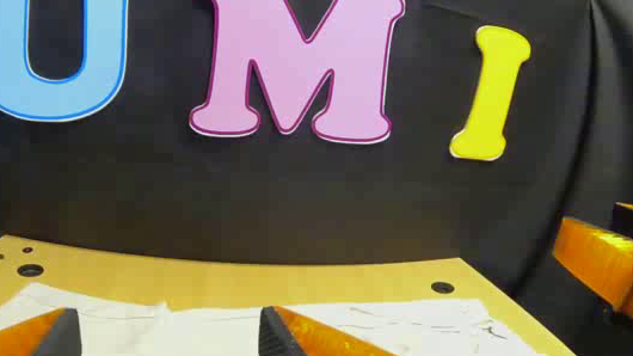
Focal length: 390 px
In the real scene, the black cloth wall at 173,182 and the wooden table at 198,280 are separated by twenty-two centimetres, point to point.
The wooden table at 198,280 is at a depth of sixty-eight centimetres.
The photo places the black cloth wall at 173,182 at a depth of sixty-three centimetres.
The spot at pixel 122,182 appears at a camera distance of sixty-one centimetres.
As the crow flies, the spot at pixel 161,310 to the spot at pixel 105,332 is eleven centimetres.
The spot at pixel 105,332 has a depth from the camera of forty-six centimetres.
Measured from the camera, the spot at pixel 166,315 is fifty-four centimetres away.
The depth of the spot at pixel 452,229 is eighty-three centimetres.
